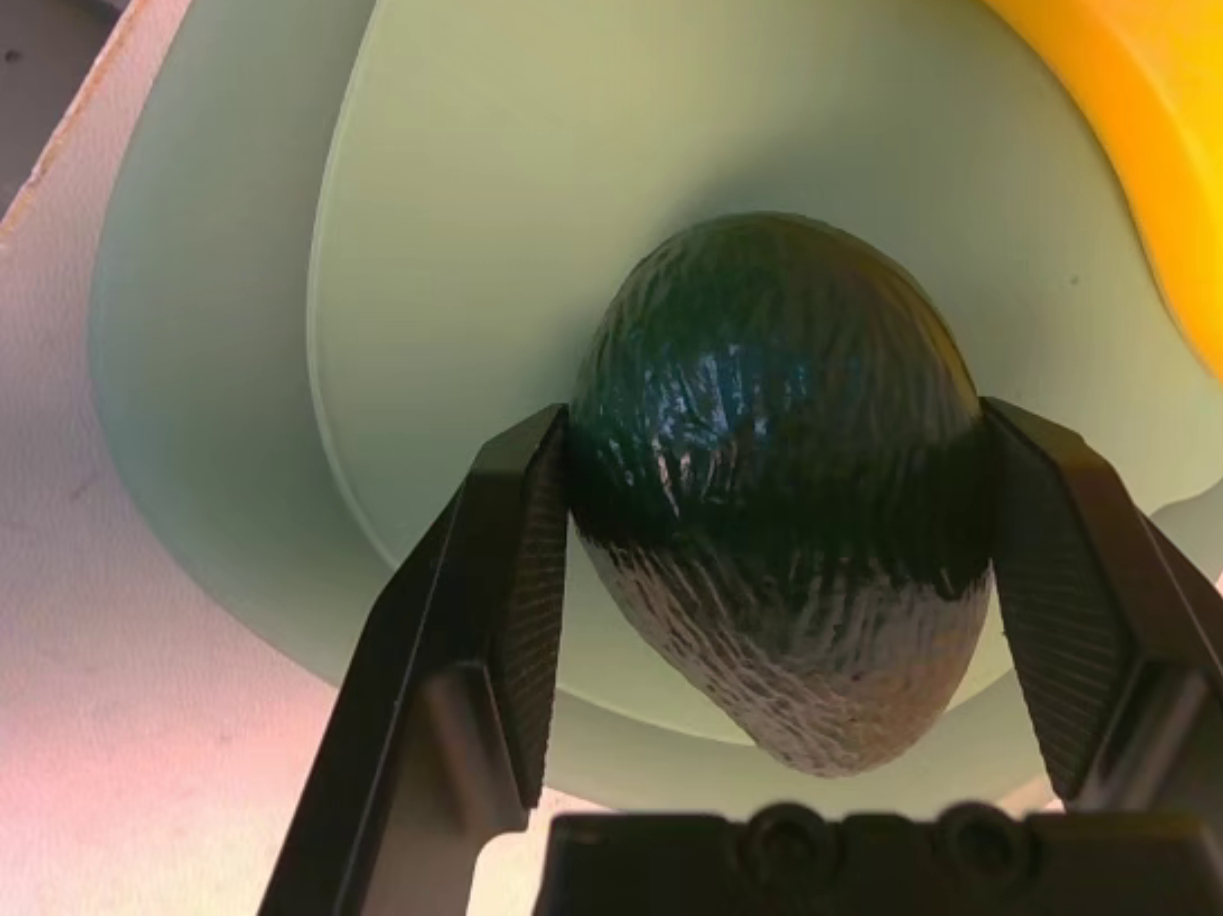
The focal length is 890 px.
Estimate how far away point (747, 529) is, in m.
0.11
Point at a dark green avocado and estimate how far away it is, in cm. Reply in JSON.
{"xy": [778, 480], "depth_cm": 10.7}
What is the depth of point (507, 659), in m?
0.09
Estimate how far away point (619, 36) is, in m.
0.14
